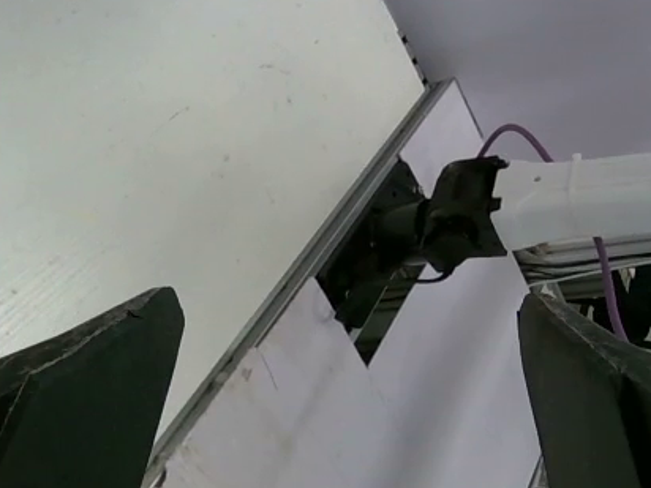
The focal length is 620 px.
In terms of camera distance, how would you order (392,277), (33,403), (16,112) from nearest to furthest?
(33,403)
(16,112)
(392,277)

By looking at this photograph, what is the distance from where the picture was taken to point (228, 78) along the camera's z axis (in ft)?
1.670

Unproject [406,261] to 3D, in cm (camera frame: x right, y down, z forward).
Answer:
(7.9, 1.7, 59.8)

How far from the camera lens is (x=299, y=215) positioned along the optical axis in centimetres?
55.0

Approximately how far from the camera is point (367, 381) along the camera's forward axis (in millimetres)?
597

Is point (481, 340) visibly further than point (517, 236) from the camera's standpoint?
Yes

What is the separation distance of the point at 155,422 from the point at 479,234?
1.368ft

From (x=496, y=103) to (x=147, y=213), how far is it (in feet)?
1.711

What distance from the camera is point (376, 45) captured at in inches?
26.93

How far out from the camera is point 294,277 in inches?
21.04

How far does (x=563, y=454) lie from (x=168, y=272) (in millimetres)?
363

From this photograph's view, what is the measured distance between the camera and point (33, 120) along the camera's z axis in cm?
38.5

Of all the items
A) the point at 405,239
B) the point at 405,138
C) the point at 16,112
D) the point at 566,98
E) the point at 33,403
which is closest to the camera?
the point at 33,403

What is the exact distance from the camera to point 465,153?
79.8 centimetres

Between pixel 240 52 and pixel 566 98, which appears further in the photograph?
pixel 566 98

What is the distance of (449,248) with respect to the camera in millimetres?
534

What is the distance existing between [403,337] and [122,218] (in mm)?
341

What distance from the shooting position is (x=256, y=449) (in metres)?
0.476

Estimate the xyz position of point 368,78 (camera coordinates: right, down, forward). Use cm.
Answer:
(4.7, -17.8, 66.1)

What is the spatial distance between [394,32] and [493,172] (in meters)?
0.273

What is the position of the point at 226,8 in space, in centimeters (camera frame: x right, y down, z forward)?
(-8.1, -19.6, 51.8)

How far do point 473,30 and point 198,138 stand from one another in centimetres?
42.1

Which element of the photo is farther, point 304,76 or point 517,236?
point 304,76
